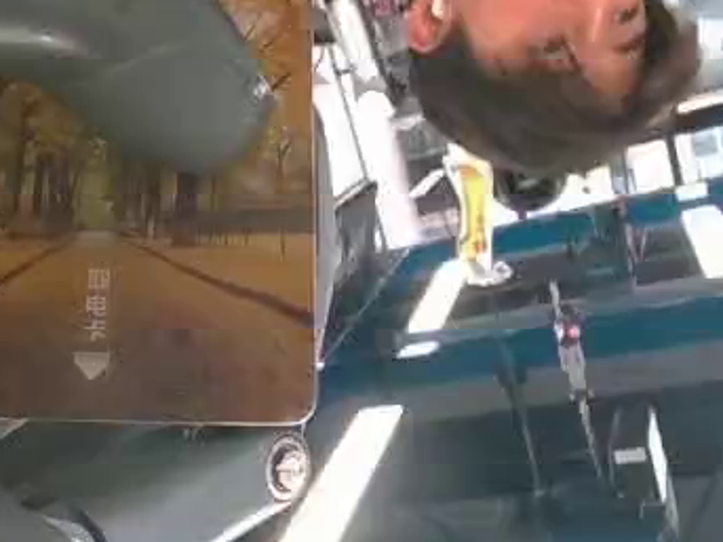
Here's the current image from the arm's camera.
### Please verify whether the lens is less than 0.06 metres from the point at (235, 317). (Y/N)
N.

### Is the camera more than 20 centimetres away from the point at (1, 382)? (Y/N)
N.

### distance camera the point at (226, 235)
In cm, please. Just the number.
11.7

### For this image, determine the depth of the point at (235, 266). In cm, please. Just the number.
11.7

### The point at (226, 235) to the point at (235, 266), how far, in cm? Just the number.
0.4

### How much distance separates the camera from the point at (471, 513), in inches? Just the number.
115.1

